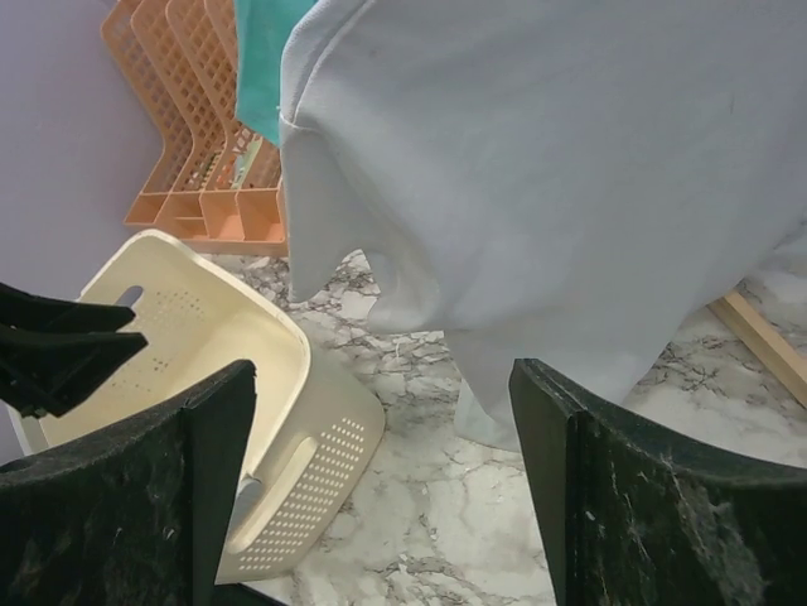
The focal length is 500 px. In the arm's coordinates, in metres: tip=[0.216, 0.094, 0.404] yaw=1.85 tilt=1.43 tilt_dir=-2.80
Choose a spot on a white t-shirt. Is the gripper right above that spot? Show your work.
White t-shirt: pixel (542, 164)
Where the gripper would land: (559, 519)
Offset right in the image ≈ 0.056 m, ignoring height (the point only appears left of the landing spot because of the viewpoint)
Offset up in the image ≈ 0.127 m
Image right, in the arm's axes = (cos(yaw), sin(yaw)) = (cos(1.85), sin(1.85)) = (-0.276, 0.961)
Image up, in the arm's axes = (-sin(yaw), cos(yaw)) = (-0.961, -0.276)
Move = offset right * image right + offset up * image up = 0.056 * (-0.276, 0.961) + 0.127 * (-0.961, -0.276) = (-0.138, 0.019) m
Target = tip + move = (0.216, 0.094) + (-0.138, 0.019) = (0.078, 0.113) m
Length of the move = sqrt((-0.138)^2 + 0.019^2) = 0.139 m
Lined up (within 0.02 m)? 0.139 >= 0.02, so no
